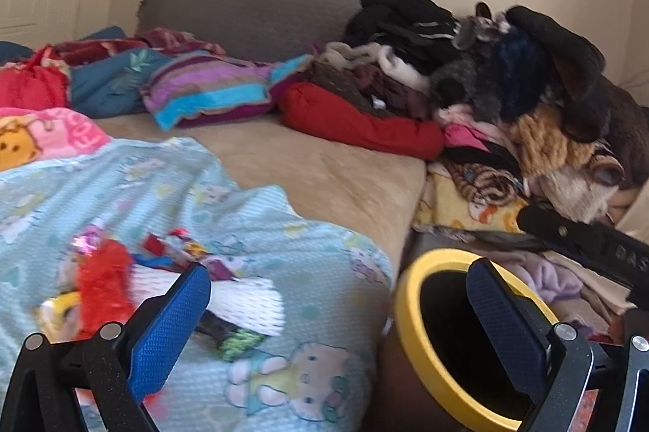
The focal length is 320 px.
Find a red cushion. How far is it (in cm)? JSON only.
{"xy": [310, 110], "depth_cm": 89.5}
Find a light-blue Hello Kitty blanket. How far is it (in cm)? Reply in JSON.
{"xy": [273, 412], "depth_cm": 19.6}
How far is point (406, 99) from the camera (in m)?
1.03
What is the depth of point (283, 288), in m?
0.33
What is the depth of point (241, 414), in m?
0.18
